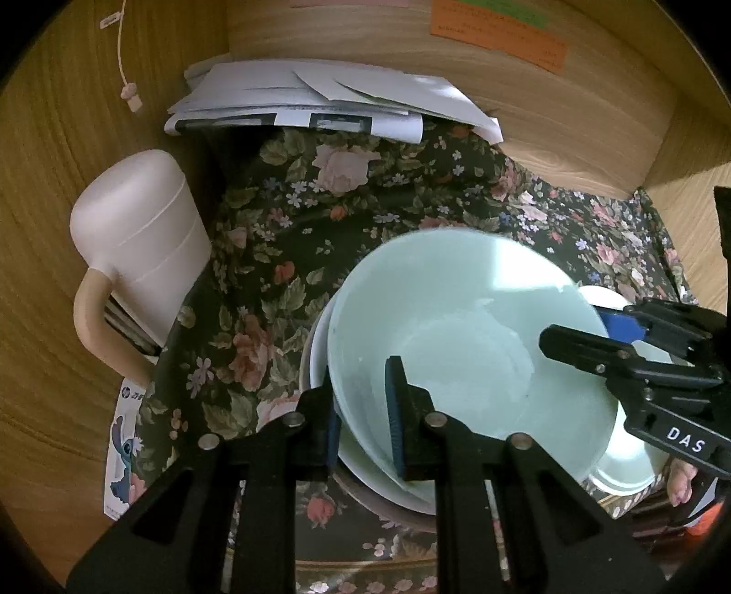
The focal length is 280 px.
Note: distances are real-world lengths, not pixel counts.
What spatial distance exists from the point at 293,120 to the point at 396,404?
0.192 meters

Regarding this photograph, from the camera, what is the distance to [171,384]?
123 millimetres

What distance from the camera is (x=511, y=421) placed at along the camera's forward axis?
124 mm

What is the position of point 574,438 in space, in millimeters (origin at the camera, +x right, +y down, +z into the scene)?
(105, 72, 96)

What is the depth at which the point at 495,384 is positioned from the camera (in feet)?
0.442

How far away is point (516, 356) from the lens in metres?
0.143

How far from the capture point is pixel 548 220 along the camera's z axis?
316mm

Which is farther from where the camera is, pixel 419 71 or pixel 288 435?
pixel 419 71

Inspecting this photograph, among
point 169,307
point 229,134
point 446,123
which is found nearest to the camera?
point 169,307

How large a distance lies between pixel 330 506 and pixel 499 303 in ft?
0.523

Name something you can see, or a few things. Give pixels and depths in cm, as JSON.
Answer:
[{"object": "pale green bowl", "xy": [466, 347], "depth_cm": 14.4}, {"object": "pink mug", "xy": [137, 247], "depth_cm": 10.7}]

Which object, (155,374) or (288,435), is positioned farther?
(155,374)

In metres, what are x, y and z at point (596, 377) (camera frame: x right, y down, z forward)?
(0.122, 0.043, 0.104)

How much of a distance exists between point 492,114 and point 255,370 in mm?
437

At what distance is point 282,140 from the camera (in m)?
0.209

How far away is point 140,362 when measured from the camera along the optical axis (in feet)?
0.393

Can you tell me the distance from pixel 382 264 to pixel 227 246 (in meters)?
0.130

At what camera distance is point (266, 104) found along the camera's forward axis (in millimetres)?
168
